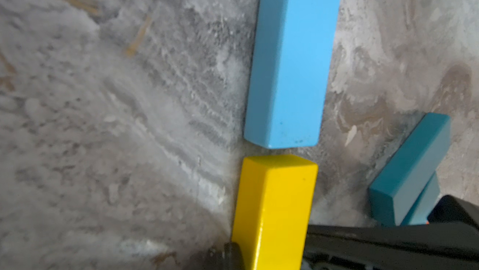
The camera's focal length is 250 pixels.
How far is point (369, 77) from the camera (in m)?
0.139
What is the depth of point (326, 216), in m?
0.138
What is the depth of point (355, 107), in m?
0.136
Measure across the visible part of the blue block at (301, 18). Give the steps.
True span ≈ 2.9 cm
Opposite edges: (258, 13), (336, 23)
Span in the image = √((336 − 258)² + (23 − 13)²) = 79 px
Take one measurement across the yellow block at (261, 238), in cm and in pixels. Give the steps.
True span ≈ 2.9 cm
Opposite edges: (232, 233), (304, 246)
Span in the image = √((304 − 232)² + (246 − 233)²) = 73 px
